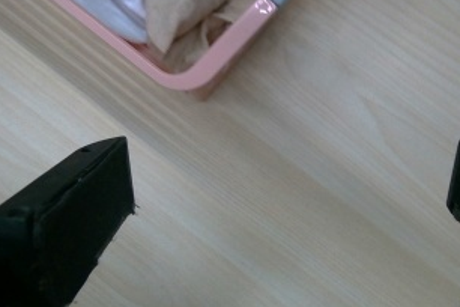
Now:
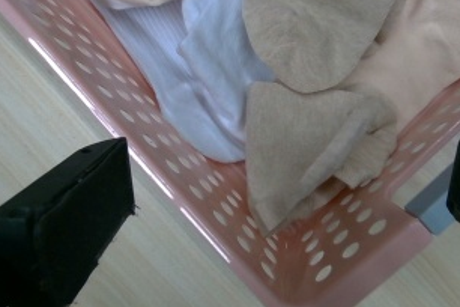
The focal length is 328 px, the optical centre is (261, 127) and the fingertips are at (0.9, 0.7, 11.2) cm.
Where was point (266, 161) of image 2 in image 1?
[162, 15]
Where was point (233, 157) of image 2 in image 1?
[143, 37]
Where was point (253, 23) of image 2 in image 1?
out of view
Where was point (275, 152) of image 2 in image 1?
[169, 9]
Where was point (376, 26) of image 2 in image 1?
out of view
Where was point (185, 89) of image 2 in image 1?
out of view
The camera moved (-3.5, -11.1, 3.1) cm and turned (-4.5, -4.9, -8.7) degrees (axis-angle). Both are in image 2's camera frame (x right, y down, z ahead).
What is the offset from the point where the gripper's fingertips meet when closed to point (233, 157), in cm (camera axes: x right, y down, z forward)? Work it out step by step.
Match in image 1: (143, 37)
Lens distortion: small
With the camera's turn undone = (143, 37) rotated by (4.5, 4.9, 8.7) degrees = (188, -4)
Disparity in y = -4 - 157 = -161 px
Pixels from centre = -4 - 127 = -131 px
Depth = (focal length · move down - pixels from centre · move ahead) / disparity = (328 · (-11.1) - (-131) · 3.1) / (-161) = (-3640.8 - (-406.1)) / (-161) = -3234.7 / (-161) = 20.1 cm
Right of the camera = (x - centre x) · depth / focal length = (233 - 261) · 20.1 / 328 = -1.7 cm
Down from the camera = (y - centre y) · depth / focal length = (157 - 127) · 20.1 / 328 = 1.8 cm
Offset = (right, down, depth) - fingertips = (-1.7, 1.8, 20.1) - (0.9, 0.7, 11.2) = (-2.6, 1.1, 8.9) cm
Between the fingers? no
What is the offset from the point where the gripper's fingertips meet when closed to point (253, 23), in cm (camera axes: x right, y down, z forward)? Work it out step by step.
Match in image 1: out of view, so can't triangulate
Depth by eye ≈ 18.0 cm
Right of the camera = (x - centre x) · depth / focal length = (253 - 261) · 18.0 / 328 = -0.4 cm
Down from the camera = (y - centre y) · depth / focal length = (23 - 127) · 18.0 / 328 = -5.7 cm
Offset = (right, down, depth) - fingertips = (-0.4, -5.7, 18.0) - (0.9, 0.7, 11.2) = (-1.3, -6.4, 6.8) cm
Between the fingers? no
